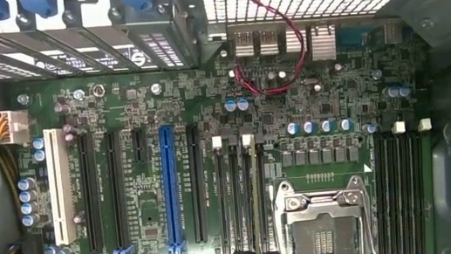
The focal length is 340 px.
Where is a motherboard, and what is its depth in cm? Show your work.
Position in the image: (159, 175)
Opposite edges: (23, 203), (429, 164)
Size in pixels = sqrt((429 - 23)**2 + (203 - 164)**2) = 408 px
Real size ~ 31.5 cm
Depth = focal length * real size / size in pixels = 340 * 31.5 / 408 = 26.2 cm
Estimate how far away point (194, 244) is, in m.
0.27
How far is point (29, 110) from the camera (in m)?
0.26
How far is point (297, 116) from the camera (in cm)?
26.7
